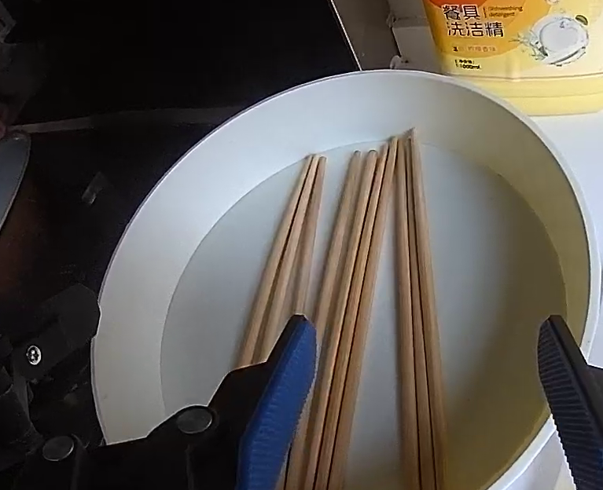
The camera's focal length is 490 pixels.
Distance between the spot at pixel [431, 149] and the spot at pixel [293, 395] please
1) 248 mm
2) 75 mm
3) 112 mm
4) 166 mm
1
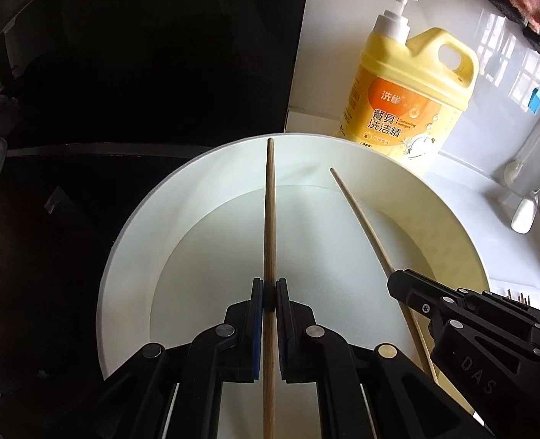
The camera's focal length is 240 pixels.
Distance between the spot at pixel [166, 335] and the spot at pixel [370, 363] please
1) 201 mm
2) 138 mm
2
